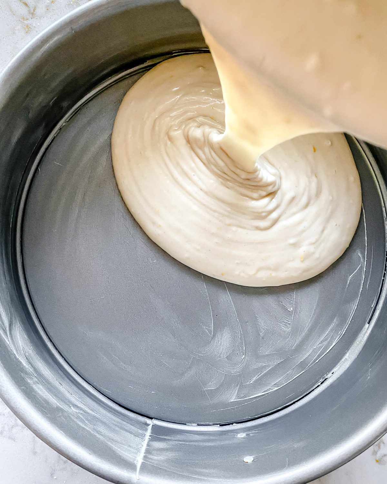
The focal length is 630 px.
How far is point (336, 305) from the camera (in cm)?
41.0
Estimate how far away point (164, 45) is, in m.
0.413
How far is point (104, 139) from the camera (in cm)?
41.1
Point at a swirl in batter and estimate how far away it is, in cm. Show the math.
Position in the image: (226, 189)
Edge pixels: (117, 114), (342, 253)
Apparent size = √((342 - 117)² + (253 - 114)²) = 264 px
True size ≈ 16.5 cm
Depth = focal length · true size / apparent size = 630 · 16.5 / 264 = 39.4 cm
